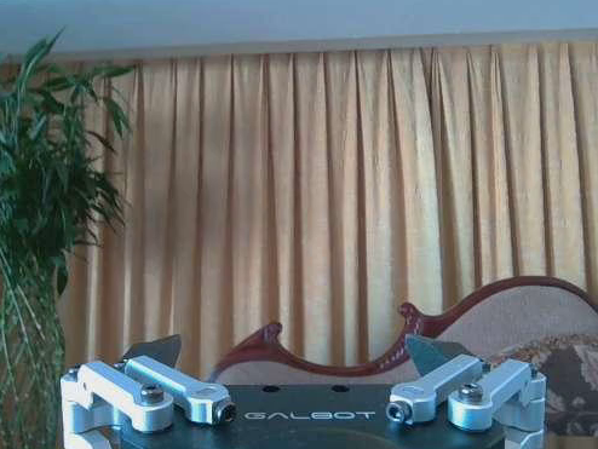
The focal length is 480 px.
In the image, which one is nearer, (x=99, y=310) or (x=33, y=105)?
(x=33, y=105)

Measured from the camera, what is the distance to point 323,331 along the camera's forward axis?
2.506 metres

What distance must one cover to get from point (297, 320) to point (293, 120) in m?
1.096

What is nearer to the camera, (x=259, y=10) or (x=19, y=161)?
(x=19, y=161)

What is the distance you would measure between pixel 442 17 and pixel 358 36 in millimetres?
399

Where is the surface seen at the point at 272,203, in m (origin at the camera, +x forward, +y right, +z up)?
(2.615, -0.146, 0.112)

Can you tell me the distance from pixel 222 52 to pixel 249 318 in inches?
58.39

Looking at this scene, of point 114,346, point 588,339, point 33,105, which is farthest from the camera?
point 114,346

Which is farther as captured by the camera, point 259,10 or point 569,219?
point 569,219

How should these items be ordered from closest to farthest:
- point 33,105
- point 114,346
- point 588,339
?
point 588,339, point 33,105, point 114,346

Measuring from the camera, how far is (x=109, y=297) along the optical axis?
8.406 ft

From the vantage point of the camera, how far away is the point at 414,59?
8.750 feet

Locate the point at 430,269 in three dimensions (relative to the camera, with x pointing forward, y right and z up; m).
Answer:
(2.485, 0.670, -0.231)

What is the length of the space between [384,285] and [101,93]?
75.24 inches

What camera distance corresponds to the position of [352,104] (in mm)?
2663

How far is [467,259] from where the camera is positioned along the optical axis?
8.427ft

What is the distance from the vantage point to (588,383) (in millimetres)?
1648

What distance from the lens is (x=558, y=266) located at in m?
2.567

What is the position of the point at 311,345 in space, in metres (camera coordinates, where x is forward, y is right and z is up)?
(2.520, 0.064, -0.641)

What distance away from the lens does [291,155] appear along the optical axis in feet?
8.642

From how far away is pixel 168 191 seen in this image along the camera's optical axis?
8.626 feet

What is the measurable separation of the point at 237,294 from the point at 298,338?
0.400m

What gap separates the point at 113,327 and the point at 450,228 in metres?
1.904
